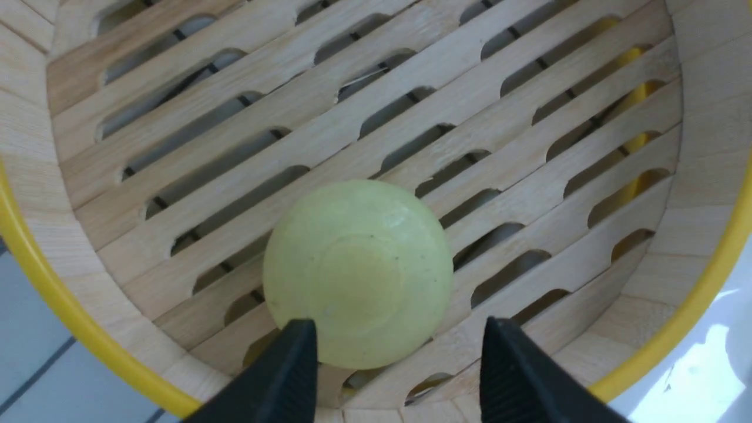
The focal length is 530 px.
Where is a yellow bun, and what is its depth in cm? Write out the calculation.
Position in the image: (359, 256)
Edges: (287, 212), (432, 332)
Apparent size = sqrt((432 - 287)**2 + (332 - 212)**2) = 188 px
Physical size ~ 5.4 cm
Distance from the camera = focal length * physical size / apparent size = 530 * 5.4 / 188 = 15.2 cm
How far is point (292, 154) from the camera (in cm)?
17.6
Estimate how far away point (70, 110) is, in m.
0.163
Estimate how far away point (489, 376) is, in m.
0.121
